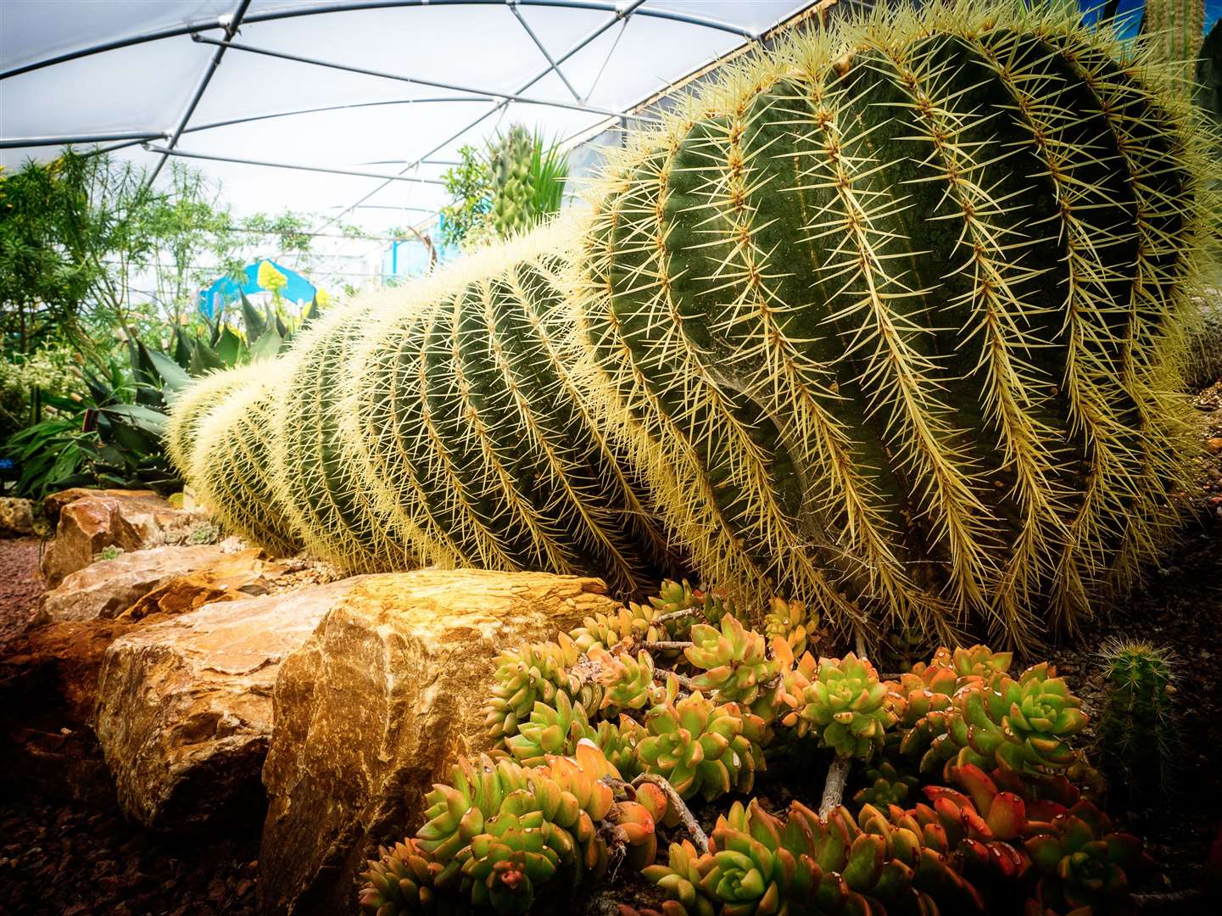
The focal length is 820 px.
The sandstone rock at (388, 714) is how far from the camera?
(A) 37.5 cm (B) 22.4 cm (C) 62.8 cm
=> (C) 62.8 cm
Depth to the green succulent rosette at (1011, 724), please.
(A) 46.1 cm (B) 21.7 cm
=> (A) 46.1 cm
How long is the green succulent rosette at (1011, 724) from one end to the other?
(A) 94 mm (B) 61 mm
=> (A) 94 mm
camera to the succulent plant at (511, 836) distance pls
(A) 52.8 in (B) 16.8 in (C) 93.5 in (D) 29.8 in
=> (B) 16.8 in
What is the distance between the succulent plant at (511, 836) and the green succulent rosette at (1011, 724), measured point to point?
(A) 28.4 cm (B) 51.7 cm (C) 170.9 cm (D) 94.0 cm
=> (A) 28.4 cm
